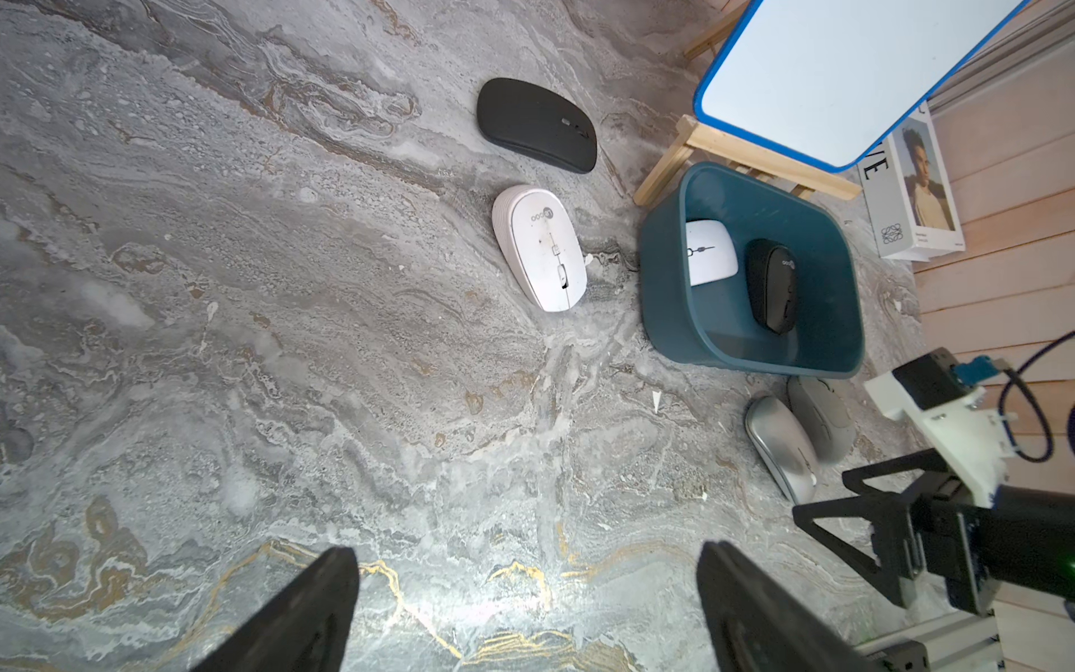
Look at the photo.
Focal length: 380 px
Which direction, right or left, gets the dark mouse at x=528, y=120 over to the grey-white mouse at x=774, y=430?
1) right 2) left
1)
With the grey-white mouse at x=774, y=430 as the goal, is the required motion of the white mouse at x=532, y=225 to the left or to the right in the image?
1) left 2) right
2)
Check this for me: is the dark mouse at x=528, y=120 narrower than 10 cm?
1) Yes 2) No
1)
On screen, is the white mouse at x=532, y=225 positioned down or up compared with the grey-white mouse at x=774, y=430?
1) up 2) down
1)
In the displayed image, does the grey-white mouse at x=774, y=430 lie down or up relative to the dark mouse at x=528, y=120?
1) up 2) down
2)
